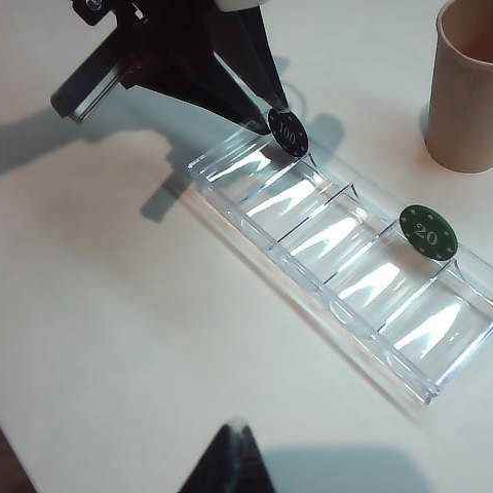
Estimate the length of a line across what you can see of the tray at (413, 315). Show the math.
True span ≈ 22.5 cm
Edge pixels: (201, 155), (472, 353)
Span in the image = √((472 − 201)² + (353 − 155)²) = 336 px
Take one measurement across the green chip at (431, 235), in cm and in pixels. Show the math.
True span ≈ 3.8 cm
Edge pixels: (405, 209), (452, 256)
Span in the image = √((452 − 405)² + (256 − 209)²) = 66 px
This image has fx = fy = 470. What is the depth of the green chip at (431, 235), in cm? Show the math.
Distance = focal length × true span ÷ span in the image = 470 × 3.8 ÷ 66 = 27.1 cm
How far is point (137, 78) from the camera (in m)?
0.256
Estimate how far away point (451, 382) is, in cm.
24.8
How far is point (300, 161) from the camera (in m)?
0.338
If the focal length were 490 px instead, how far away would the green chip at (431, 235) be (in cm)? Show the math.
Distance = focal length × true span ÷ span in the image = 490 × 3.8 ÷ 66 = 28.2 cm
